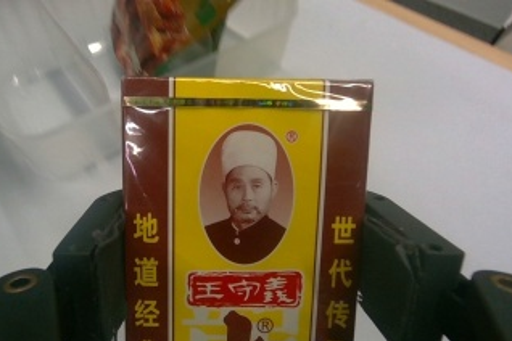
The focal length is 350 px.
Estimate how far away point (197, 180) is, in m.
0.082
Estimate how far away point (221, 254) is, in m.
0.083
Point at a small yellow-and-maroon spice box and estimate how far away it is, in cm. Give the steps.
Pixel: (245, 234)
Opposite edges: (126, 231), (359, 231)
Size in the image = 359 - 126 = 233 px
True size ≈ 5.5 cm
Distance from the camera = focal length · true size / size in the image = 350 · 5.5 / 233 = 8.3 cm
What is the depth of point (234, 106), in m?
0.079
